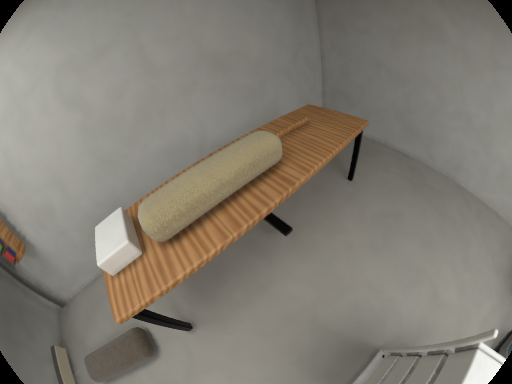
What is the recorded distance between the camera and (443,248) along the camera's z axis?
1016mm

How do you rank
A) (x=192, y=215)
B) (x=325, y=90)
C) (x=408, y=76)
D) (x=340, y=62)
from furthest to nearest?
(x=325, y=90) → (x=340, y=62) → (x=408, y=76) → (x=192, y=215)

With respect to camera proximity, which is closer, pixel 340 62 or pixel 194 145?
pixel 194 145

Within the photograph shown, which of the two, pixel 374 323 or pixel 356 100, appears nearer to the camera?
pixel 374 323

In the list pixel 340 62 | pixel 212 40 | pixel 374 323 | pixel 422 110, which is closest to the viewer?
pixel 374 323

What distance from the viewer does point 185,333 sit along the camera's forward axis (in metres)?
1.014

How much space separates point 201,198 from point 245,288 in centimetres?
86.8

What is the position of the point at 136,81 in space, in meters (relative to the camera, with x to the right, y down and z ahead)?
(-0.938, -0.867, 1.022)

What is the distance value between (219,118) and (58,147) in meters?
1.552

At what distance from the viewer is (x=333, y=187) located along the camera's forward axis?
1.843 meters

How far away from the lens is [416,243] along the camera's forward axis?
1.164 metres

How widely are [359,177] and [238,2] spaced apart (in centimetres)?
233.8

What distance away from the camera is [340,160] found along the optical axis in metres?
2.148

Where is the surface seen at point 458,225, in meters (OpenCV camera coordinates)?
(2.269, 0.375, 1.085)

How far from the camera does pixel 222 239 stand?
768 millimetres

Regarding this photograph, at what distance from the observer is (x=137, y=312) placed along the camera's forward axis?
0.563m

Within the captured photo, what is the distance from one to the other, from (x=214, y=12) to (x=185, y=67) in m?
0.638

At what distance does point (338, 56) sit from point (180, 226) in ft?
9.660

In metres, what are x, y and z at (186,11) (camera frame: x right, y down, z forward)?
(-0.588, -1.528, 0.907)

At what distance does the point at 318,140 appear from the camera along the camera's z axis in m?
1.219

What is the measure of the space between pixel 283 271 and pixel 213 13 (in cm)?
233.8

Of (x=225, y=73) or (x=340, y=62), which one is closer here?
(x=225, y=73)

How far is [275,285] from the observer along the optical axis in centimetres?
123.8
